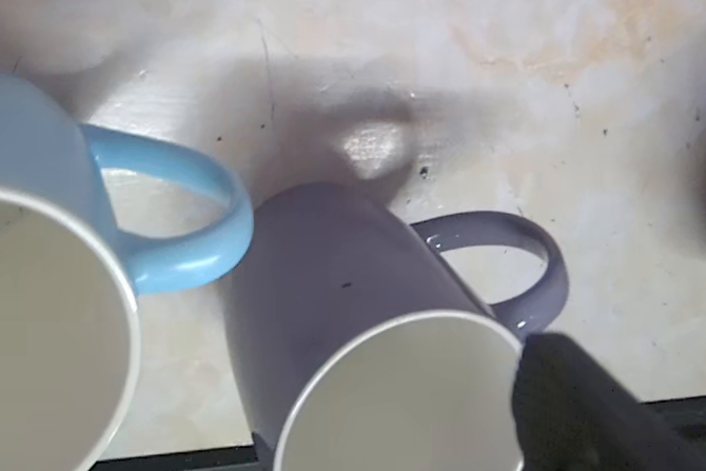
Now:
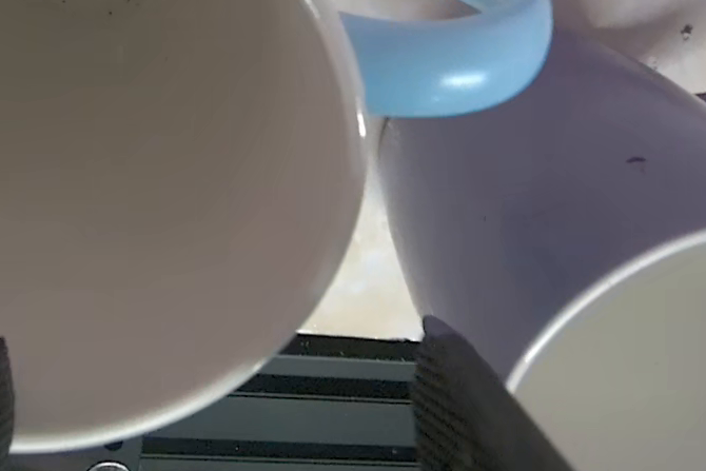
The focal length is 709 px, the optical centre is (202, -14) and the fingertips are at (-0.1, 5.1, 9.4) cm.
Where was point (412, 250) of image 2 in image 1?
[240, 373]
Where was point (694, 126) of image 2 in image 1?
[392, 253]
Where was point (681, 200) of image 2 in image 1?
[366, 310]
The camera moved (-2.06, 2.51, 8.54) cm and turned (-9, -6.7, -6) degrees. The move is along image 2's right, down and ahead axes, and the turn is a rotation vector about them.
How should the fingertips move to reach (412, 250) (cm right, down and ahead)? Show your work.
Same point in image 1: (240, 373)
Lens distortion: small
Without the rotation = (240, 373) rotated by (9, 6.7, 6) degrees = (286, 248)
Disparity in x = 286 - 412 = -126 px
Pixels from centre = 286 - 202 = 84 px
Depth = (focal length · move right - pixels from centre · move ahead) / disparity = (709 · (-2.06) - 84 · 8.54) / (-126) = (-1460.54 - 717.36) / (-126) = -2177.9 / (-126) = 17.3 cm
Right of the camera ≈ 5.1 cm
Down from the camera ≈ 6.0 cm
From the fingertips = (right, down, depth) - fingertips = (5.1, 6.0, 17.3) - (-0.1, 5.1, 9.4) = (5.2, 0.9, 7.9) cm
Would closing now pinch that exact spot? no
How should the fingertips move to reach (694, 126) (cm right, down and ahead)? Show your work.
Same point in image 1: (392, 253)
Lens distortion: small
Without the rotation = (392, 253) rotated by (9, 6.7, 6) degrees = (449, 161)
Disparity in x = 449 - 694 = -245 px
Pixels from centre = 449 - 202 = 247 px
Depth = (focal length · move right - pixels from centre · move ahead) / disparity = (709 · (-2.06) - 247 · 8.54) / (-245) = (-1460.54 - 2109.38) / (-245) = -3569.92 / (-245) = 14.6 cm
Right of the camera ≈ 10.1 cm
Down from the camera ≈ 2.7 cm
From the fingertips = (right, down, depth) - fingertips = (10.1, 2.7, 14.6) - (-0.1, 5.1, 9.4) = (10.2, -2.4, 5.2) cm
Would closing now pinch that exact spot? no
